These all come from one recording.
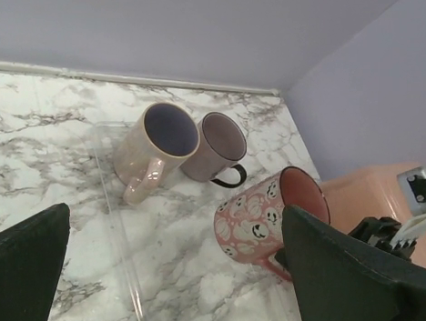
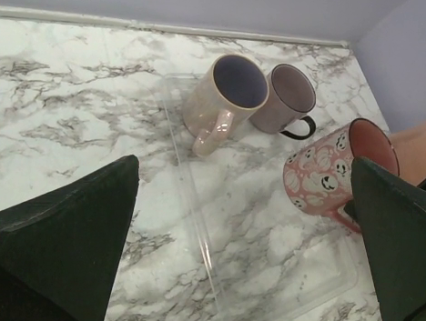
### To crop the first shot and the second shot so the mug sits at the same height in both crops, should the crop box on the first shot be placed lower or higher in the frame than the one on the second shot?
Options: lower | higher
lower

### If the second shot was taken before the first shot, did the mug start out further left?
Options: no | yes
no

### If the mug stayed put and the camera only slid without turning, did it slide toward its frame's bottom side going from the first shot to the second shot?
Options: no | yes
yes

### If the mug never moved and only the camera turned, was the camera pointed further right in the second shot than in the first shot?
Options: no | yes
no

